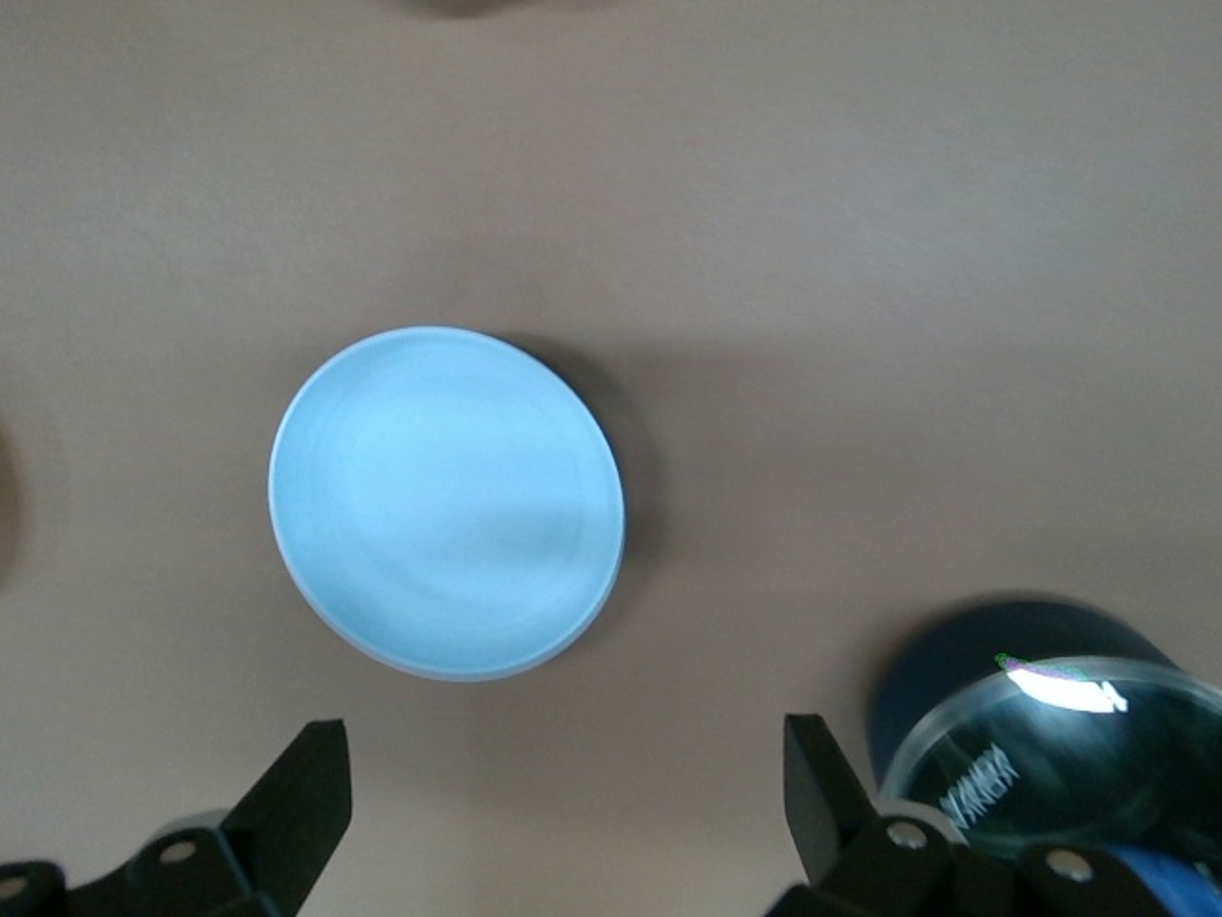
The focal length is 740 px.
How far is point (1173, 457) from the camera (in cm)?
34.9
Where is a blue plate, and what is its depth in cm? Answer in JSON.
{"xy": [447, 495], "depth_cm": 42.3}
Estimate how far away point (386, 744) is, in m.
0.47
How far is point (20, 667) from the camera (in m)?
0.52
